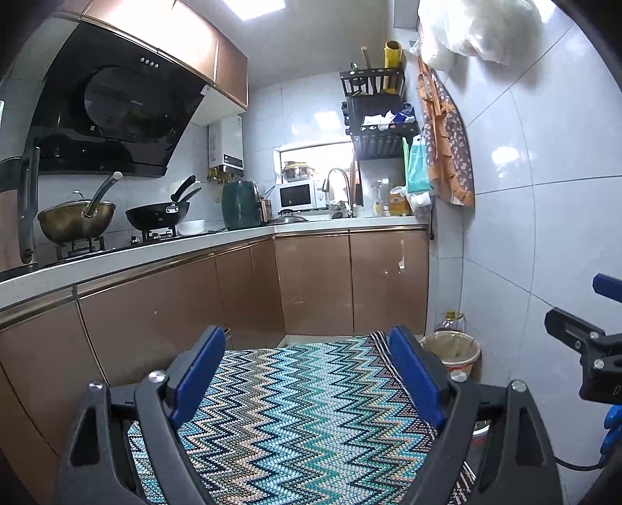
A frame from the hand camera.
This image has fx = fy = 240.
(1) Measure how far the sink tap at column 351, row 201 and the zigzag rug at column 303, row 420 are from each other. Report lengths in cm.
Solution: 163.4 cm
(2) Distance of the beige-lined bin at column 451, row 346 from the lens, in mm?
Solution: 915 mm
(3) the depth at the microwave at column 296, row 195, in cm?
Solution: 187.6 cm
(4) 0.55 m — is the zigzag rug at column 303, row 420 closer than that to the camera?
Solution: yes
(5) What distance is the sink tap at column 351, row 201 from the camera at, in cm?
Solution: 177.7 cm
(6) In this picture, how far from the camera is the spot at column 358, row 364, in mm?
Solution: 539 mm
